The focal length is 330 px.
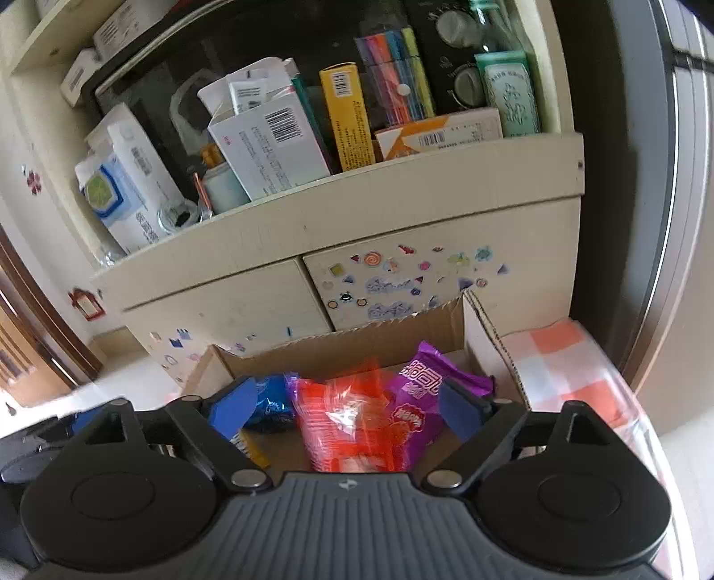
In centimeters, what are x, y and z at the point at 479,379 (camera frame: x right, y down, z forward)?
(10.6, 6.0, 25.0)

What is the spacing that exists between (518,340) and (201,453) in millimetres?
345

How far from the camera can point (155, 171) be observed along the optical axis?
29.0cm

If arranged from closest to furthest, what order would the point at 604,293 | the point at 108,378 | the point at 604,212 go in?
the point at 604,212
the point at 604,293
the point at 108,378

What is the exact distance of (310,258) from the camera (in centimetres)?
29.0

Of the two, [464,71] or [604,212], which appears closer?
[464,71]

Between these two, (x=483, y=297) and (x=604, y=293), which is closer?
(x=483, y=297)

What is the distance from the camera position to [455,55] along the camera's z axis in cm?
23.7

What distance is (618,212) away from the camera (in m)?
0.267

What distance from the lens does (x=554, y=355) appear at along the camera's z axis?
29.4 centimetres

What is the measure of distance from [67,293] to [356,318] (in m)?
1.278

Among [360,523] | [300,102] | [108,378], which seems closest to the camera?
[360,523]

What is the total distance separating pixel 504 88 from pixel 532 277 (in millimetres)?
181

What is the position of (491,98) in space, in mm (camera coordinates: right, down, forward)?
(127, -185, 234)

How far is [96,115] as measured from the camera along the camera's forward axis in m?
0.259

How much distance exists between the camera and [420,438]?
23.8cm

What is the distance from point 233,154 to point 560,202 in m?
0.280

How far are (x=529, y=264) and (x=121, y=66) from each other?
1.513 feet

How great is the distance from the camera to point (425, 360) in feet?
0.963

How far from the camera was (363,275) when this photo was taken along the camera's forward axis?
0.981 ft

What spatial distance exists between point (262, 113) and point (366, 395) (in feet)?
0.778

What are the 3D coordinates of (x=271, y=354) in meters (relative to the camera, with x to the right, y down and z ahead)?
(-0.085, 0.053, 0.354)

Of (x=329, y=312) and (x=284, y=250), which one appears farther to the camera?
(x=329, y=312)
